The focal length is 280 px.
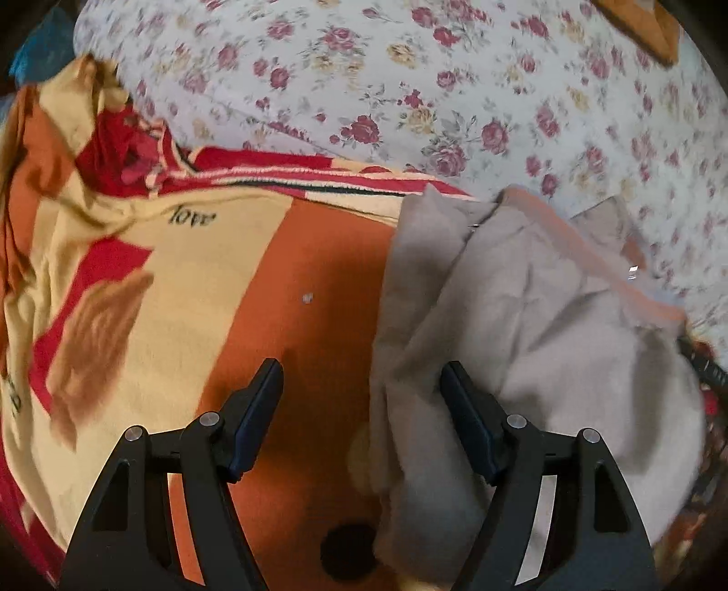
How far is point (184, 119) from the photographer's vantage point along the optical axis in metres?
0.21

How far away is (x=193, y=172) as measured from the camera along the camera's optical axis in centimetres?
20.8

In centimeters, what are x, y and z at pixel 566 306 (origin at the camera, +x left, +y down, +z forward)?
(-12.3, 0.5, 13.6)

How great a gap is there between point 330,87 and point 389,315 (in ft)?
0.67

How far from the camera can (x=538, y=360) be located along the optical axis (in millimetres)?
117

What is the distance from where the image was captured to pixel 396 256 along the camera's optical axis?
0.16 metres

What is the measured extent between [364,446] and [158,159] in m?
0.32

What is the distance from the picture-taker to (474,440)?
75mm

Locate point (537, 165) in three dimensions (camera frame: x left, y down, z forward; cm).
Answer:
(-16.1, -12.1, 19.9)

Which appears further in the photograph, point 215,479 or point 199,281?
point 199,281

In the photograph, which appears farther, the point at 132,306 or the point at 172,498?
the point at 132,306

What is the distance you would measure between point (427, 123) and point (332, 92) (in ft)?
0.28

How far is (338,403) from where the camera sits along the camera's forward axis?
13.3 cm

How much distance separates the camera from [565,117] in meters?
0.17

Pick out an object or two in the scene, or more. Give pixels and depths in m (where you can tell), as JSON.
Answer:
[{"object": "beige jacket", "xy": [523, 318]}, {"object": "orange blanket", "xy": [295, 272], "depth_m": 0.174}, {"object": "floral bedsheet", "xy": [409, 91], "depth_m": 0.187}]

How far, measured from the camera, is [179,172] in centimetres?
20.4

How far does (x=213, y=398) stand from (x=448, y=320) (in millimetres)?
122

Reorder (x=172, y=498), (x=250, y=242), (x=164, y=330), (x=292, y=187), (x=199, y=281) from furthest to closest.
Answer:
1. (x=292, y=187)
2. (x=250, y=242)
3. (x=199, y=281)
4. (x=164, y=330)
5. (x=172, y=498)
